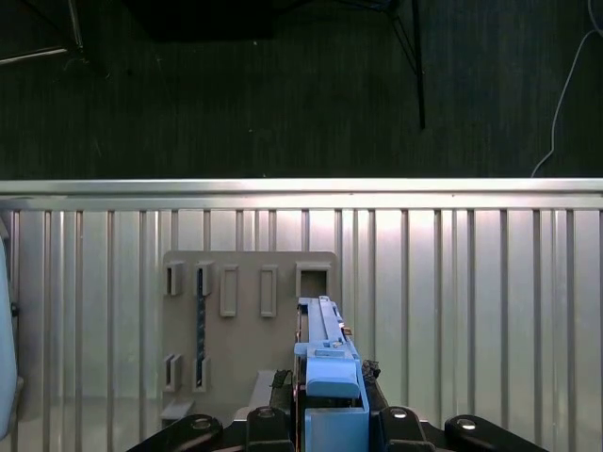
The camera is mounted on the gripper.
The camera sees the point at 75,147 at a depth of 1.28 meters.
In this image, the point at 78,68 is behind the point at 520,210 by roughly 0.83 meters.
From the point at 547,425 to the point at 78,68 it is 1.57 meters.
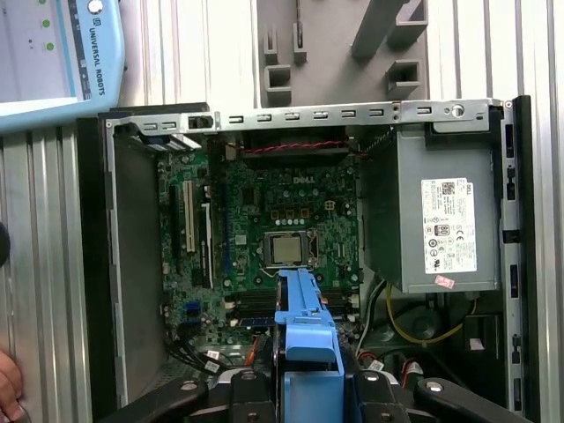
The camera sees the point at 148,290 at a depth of 0.38 meters.
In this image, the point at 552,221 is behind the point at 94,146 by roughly 0.16 meters.
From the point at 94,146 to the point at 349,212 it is 0.27 meters.
